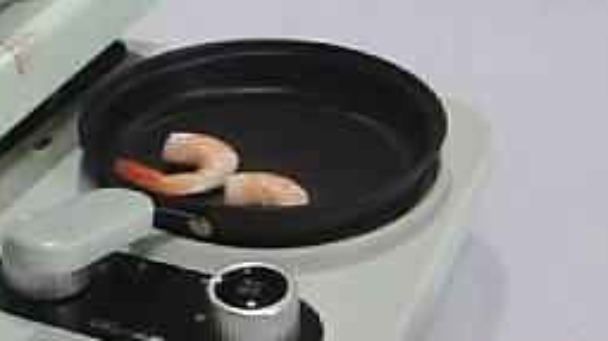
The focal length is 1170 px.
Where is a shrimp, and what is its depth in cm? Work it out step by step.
Pixel: (251, 187)
Edges: (225, 189), (304, 189)
Apparent size = 304 − 225 = 79 px
Physical size ≈ 3.4 cm
Distance = focal length × physical size / apparent size = 1170 × 3.4 / 79 = 50.4 cm
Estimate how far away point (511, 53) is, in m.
0.78
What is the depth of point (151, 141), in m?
0.55
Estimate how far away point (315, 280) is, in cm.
44.7
